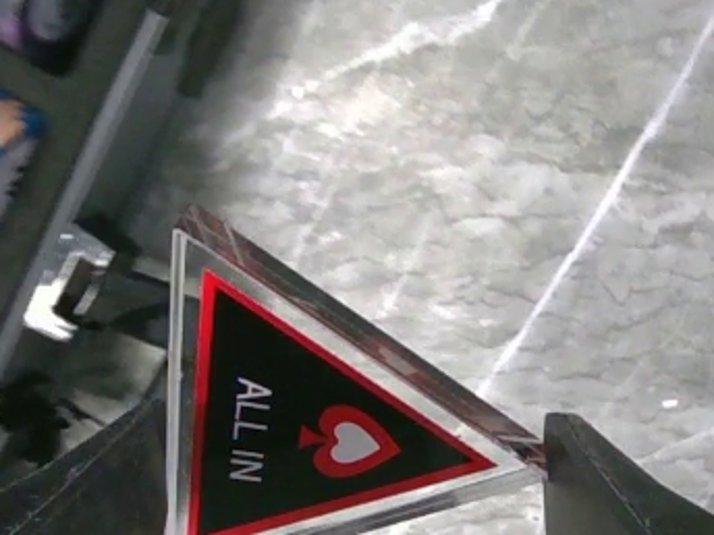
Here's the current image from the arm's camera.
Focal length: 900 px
In camera coordinates, the surface at [169, 54] has a depth of 25 centimeters.
The surface at [548, 71] has a depth from the camera of 26 centimeters.
In camera coordinates, the surface at [704, 407] has a depth of 26 centimeters.
